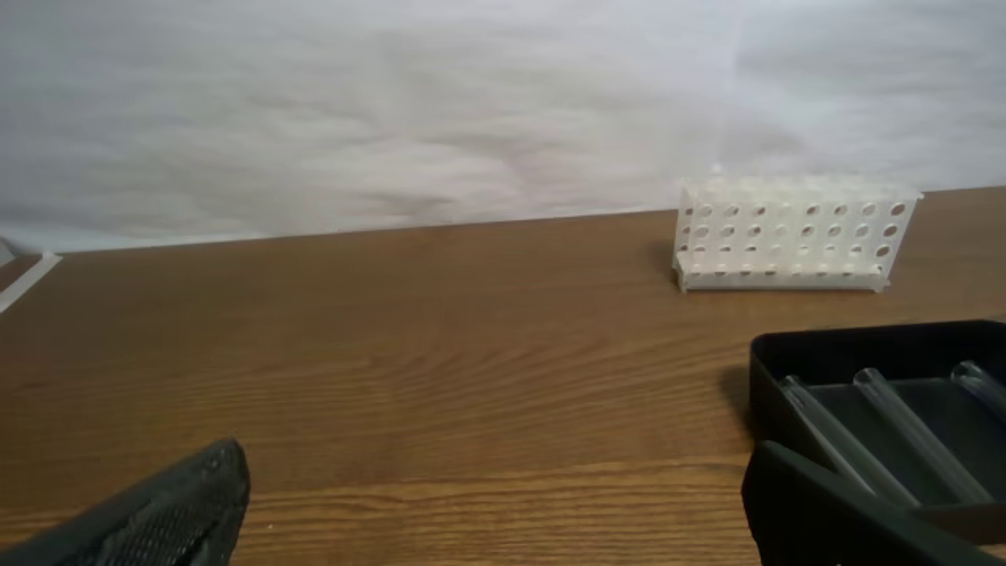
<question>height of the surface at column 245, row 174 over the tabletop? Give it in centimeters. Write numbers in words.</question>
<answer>eight centimetres</answer>
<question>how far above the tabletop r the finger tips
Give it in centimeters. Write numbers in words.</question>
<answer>seventeen centimetres</answer>
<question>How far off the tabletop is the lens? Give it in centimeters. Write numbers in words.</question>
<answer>twenty-five centimetres</answer>
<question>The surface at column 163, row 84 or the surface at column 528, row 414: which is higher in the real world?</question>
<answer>the surface at column 163, row 84</answer>
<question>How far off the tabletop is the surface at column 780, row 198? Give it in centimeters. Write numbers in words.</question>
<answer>eight centimetres</answer>
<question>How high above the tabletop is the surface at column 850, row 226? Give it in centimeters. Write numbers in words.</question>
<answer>five centimetres</answer>
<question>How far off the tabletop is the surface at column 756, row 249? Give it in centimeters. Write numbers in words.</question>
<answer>four centimetres</answer>
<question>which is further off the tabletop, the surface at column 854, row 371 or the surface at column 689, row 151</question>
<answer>the surface at column 689, row 151</answer>
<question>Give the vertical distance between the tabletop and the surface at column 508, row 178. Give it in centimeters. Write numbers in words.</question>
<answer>five centimetres</answer>
